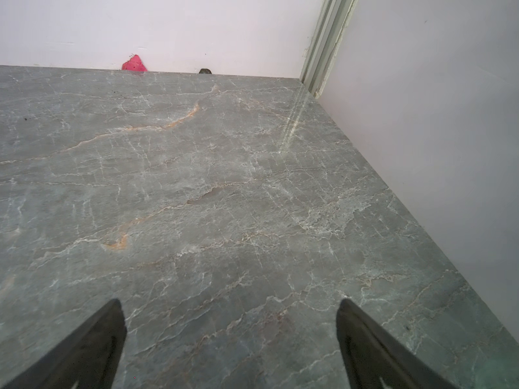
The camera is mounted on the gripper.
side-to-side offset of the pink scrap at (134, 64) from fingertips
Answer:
It's 165mm left.
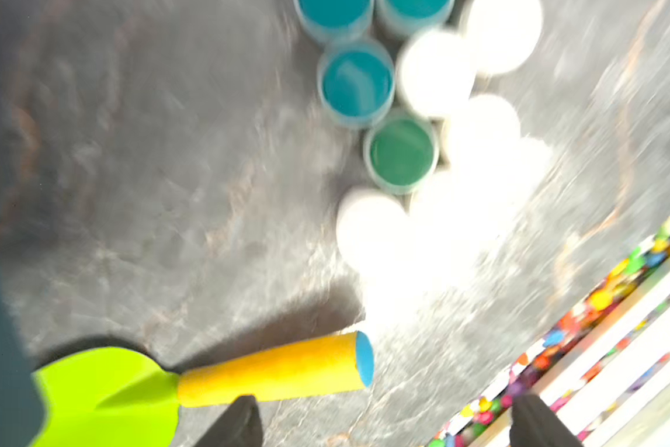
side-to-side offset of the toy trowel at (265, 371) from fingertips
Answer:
It's 56mm left.
